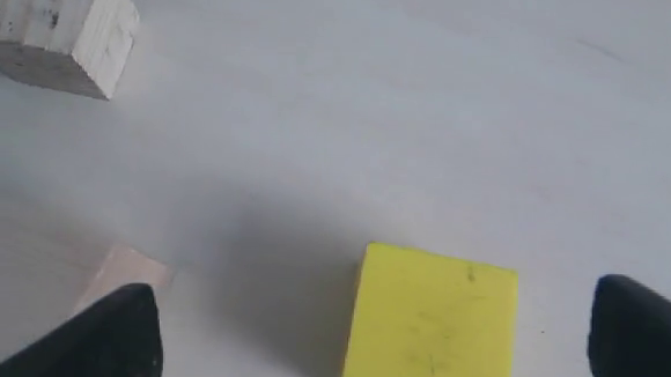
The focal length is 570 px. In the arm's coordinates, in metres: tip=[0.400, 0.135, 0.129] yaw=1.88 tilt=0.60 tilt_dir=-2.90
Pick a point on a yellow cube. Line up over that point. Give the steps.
Yellow cube: at (428, 359)
Where the gripper would land: (354, 313)
Gap right in the picture ≈ 0.027 m
Gap up in the picture ≈ -0.015 m
Picture right, in the arm's axes = (cos(yaw), sin(yaw)) = (cos(1.88), sin(1.88)) = (-0.304, 0.953)
Picture up, in the arm's axes = (-sin(yaw), cos(yaw)) = (-0.953, -0.304)
Move = gap right · picture right + gap up · picture up = 0.027 · (-0.304, 0.953) + (-0.015) · (-0.953, -0.304) = (0.006, 0.030) m
Goal = tip + move = (0.400, 0.135) + (0.006, 0.030) = (0.406, 0.165) m
Length of the move = √(0.006² + 0.030²) = 0.031 m
Already lined up (within 0.02 m)? 0.031 ≥ 0.02, so no
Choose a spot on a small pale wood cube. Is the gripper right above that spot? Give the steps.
Small pale wood cube: at (67, 10)
Where the gripper would land: (354, 313)
Gap right in the picture ≈ -0.129 m
Gap up in the picture ≈ 0.126 m
Picture right, in the arm's axes = (cos(yaw), sin(yaw)) = (cos(1.88), sin(1.88)) = (-0.304, 0.953)
Picture up, in the arm's axes = (-sin(yaw), cos(yaw)) = (-0.953, -0.304)
Move = gap right · picture right + gap up · picture up = -0.129 · (-0.304, 0.953) + 0.126 · (-0.953, -0.304) = (-0.081, -0.161) m
Goal = tip + move = (0.400, 0.135) + (-0.081, -0.161) = (0.319, -0.026) m
Length of the move = √((-0.081)² + (-0.161)²) = 0.180 m
Lined up (within 0.02 m)? 0.180 ≥ 0.02, so no
